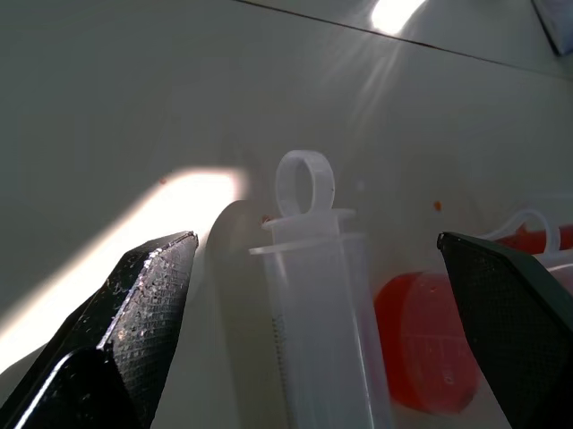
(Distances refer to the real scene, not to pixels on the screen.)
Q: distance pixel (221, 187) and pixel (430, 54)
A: 23.0 cm.
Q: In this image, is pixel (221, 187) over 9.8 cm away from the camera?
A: Yes.
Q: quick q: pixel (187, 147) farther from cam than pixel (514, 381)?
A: Yes.
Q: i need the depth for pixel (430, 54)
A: 27.8 cm.
